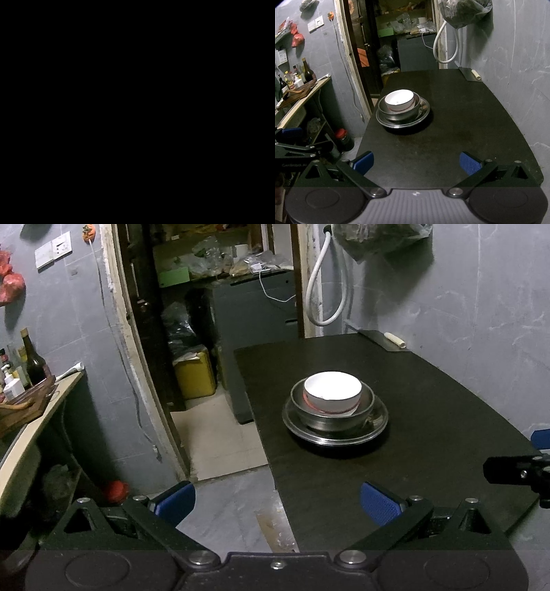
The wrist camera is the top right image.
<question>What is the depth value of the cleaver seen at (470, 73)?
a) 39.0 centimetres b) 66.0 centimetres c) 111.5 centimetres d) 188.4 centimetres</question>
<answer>b)</answer>
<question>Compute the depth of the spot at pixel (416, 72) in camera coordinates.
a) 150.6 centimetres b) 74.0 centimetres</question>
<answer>b)</answer>
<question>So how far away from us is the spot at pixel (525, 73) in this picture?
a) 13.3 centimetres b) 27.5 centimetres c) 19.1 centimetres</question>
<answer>b)</answer>
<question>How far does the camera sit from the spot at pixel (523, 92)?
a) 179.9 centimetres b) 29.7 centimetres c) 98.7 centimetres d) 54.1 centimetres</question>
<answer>b)</answer>
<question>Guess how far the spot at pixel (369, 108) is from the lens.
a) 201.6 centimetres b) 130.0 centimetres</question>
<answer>b)</answer>
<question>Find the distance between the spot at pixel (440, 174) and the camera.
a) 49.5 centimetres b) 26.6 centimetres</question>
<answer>b)</answer>
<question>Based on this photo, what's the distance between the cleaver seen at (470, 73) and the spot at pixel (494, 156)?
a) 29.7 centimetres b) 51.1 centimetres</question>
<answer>b)</answer>
